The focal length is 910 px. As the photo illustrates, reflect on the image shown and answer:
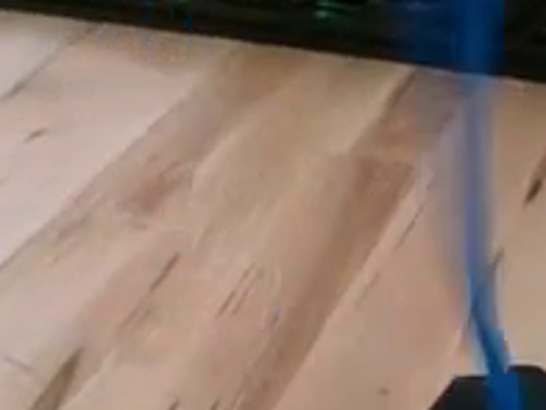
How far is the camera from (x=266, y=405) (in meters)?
0.282

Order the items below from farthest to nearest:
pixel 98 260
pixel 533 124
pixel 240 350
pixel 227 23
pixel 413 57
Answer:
pixel 227 23 > pixel 413 57 > pixel 533 124 > pixel 98 260 > pixel 240 350

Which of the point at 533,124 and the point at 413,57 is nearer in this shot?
the point at 533,124

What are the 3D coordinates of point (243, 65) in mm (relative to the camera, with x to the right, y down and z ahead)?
(-13, -70, 472)

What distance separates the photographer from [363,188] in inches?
14.63

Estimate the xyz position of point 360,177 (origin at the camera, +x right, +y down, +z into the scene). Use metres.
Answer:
(0.038, -0.012, 0.379)

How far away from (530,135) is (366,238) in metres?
0.101

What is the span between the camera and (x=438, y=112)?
1.354 feet

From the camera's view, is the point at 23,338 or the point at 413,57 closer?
the point at 23,338

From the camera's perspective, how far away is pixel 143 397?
293 millimetres

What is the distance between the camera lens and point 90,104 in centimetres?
45.4

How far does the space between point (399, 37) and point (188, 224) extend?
159 mm

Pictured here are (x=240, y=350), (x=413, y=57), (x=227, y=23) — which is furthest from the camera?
(x=227, y=23)

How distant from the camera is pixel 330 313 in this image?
12.33 inches

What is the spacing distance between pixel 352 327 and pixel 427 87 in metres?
0.168

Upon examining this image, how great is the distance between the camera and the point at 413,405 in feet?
0.896

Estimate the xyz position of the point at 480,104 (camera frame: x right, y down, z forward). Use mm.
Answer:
(97, -47, 416)

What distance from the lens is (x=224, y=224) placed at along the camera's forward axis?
0.363 meters

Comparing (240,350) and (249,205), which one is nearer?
(240,350)

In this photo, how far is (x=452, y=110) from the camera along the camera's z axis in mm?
414

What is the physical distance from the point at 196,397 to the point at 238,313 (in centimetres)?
4.0

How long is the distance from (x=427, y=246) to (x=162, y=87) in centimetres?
18.1

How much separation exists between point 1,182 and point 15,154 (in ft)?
0.074
